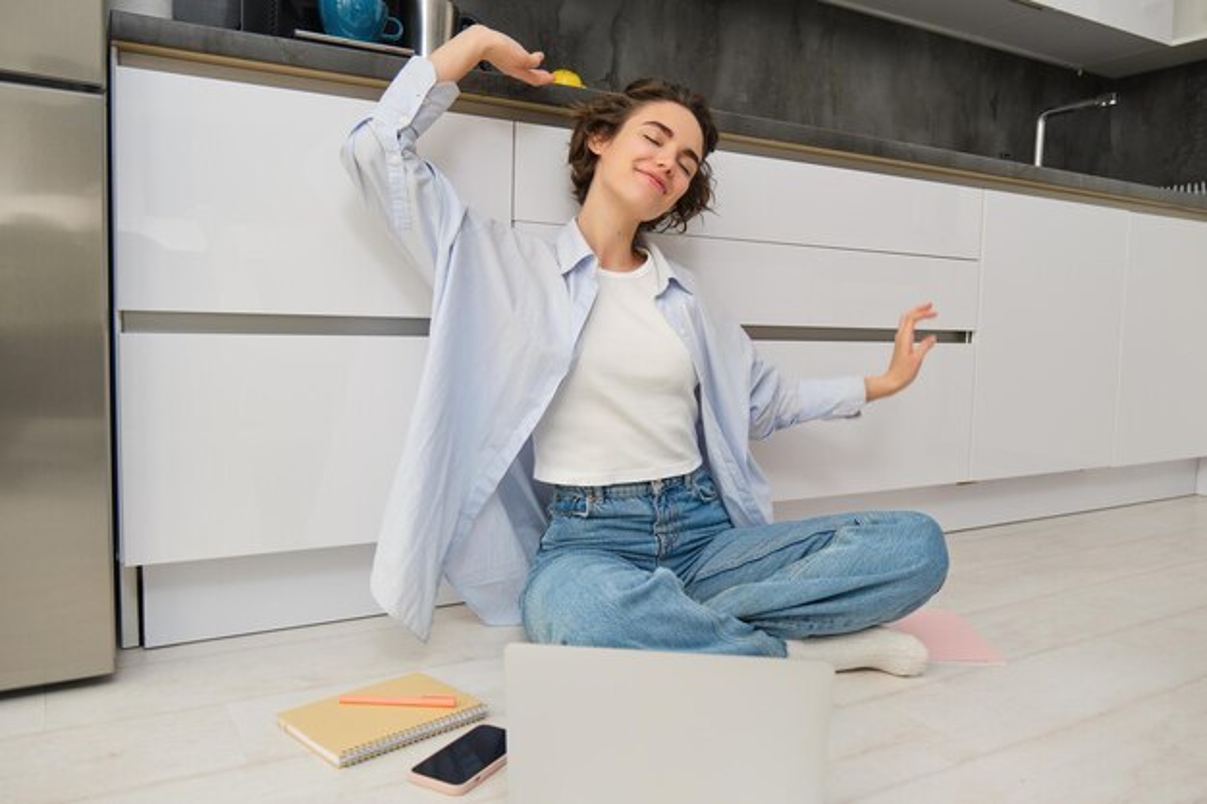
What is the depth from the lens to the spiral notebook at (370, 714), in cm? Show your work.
Edges: (303, 745), (471, 695)
Real span across the view ≈ 21.7 cm
Apparent span = √((471 - 303)² + (745 - 695)²) = 175 px
Focal length ≈ 970 px
Depth = focal length · real span / apparent span = 970 · 21.7 / 175 = 120.3 cm
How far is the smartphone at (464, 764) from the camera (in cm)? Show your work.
Edges: (417, 784), (505, 729)
Real span across the view ≈ 11.8 cm
Apparent span = √((505 - 417)² + (784 - 729)²) = 104 px
Depth = focal length · real span / apparent span = 970 · 11.8 / 104 = 110.1 cm
